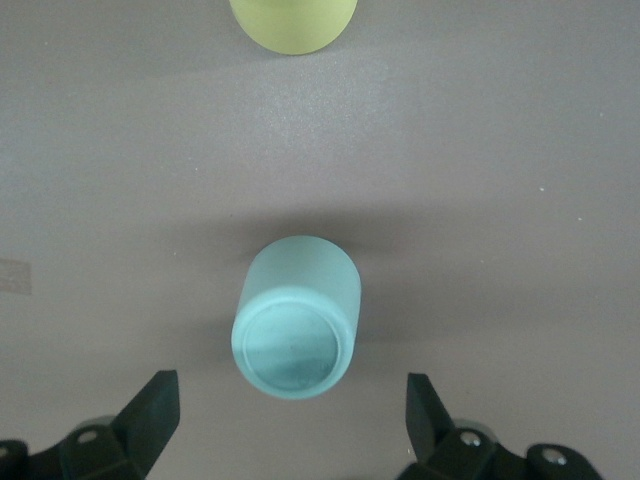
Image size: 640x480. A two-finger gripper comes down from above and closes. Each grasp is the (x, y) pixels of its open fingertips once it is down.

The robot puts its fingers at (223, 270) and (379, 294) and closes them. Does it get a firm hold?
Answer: Yes

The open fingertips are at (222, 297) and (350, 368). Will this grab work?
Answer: Yes

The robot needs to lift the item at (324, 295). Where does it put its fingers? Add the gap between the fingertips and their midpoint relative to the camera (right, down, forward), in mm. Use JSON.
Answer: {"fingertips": [[224, 299], [371, 323]], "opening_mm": 78, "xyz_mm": [-13, 37, 202]}

